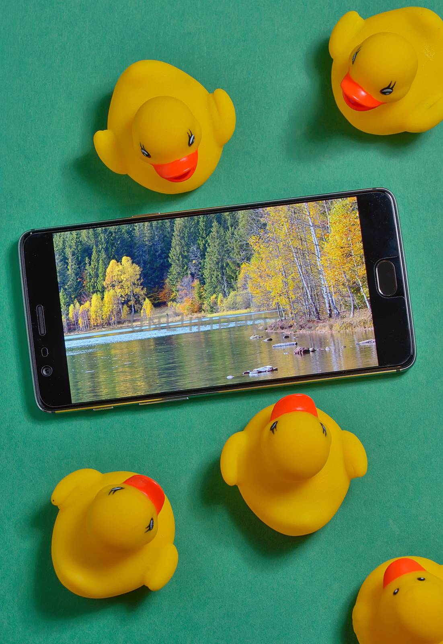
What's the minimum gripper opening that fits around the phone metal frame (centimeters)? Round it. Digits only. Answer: 7
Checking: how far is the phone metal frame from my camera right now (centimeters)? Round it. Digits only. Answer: 29
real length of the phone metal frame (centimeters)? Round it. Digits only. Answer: 15
